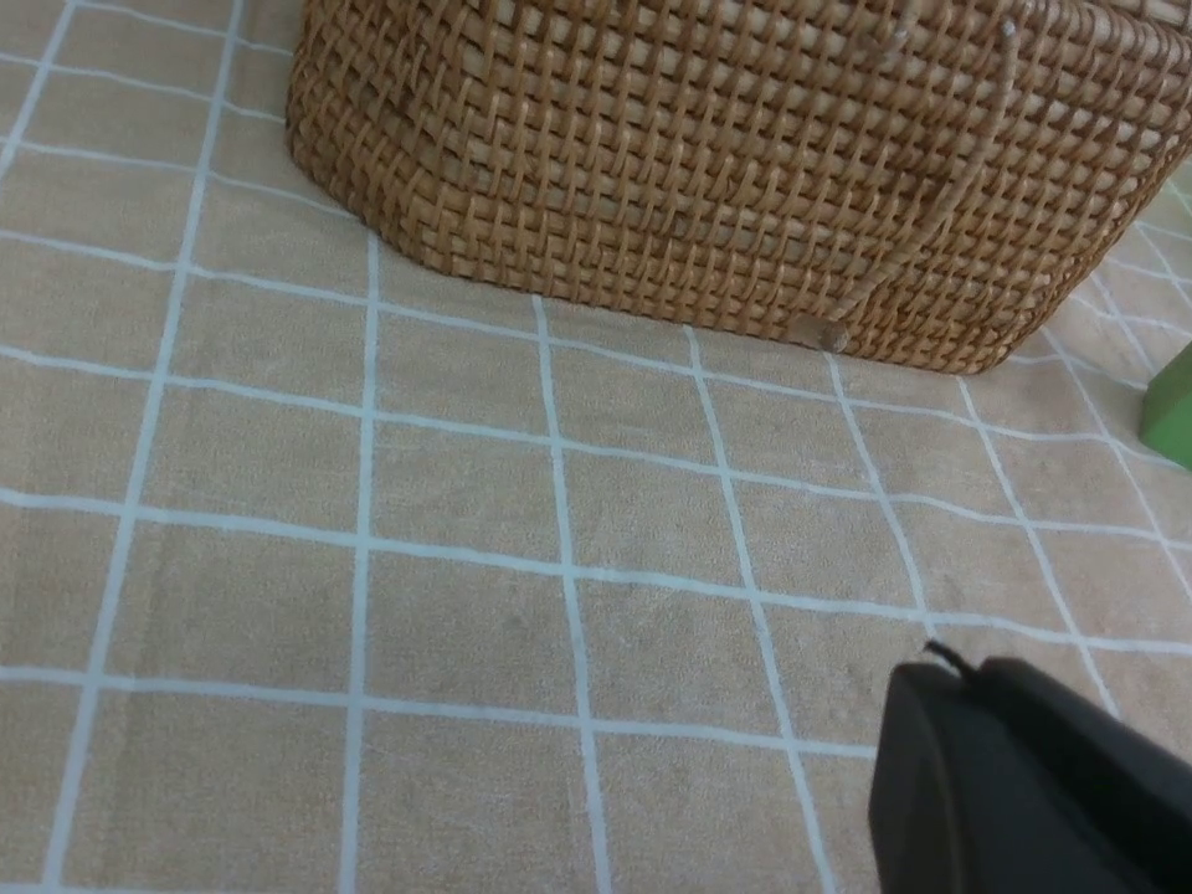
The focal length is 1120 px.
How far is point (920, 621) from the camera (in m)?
0.293
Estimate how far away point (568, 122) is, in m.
0.270
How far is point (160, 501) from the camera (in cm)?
23.6
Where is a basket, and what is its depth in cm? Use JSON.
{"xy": [714, 162], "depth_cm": 28.2}
